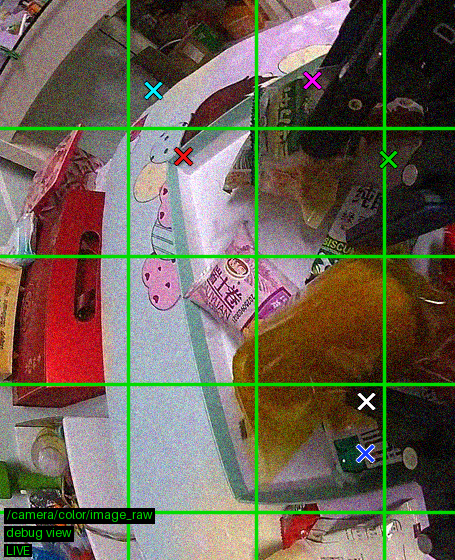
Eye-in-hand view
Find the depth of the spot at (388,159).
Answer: From the lens, the spot at (388,159) is about 170 millimetres away.
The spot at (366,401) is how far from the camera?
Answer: Seen from the camera, the spot at (366,401) lies at a depth of 85 millimetres.
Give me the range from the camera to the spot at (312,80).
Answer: Measured from the camera, the spot at (312,80) is 124 millimetres away.
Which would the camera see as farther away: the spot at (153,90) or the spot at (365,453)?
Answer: Measured from the camera, the farther of the spot at (153,90) and the spot at (365,453) is the spot at (153,90).
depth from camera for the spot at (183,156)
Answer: The image puts the spot at (183,156) at a depth of 278 millimetres.
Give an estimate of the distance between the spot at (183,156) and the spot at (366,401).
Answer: Going straight from the spot at (183,156) to the spot at (366,401) covers 268 millimetres.
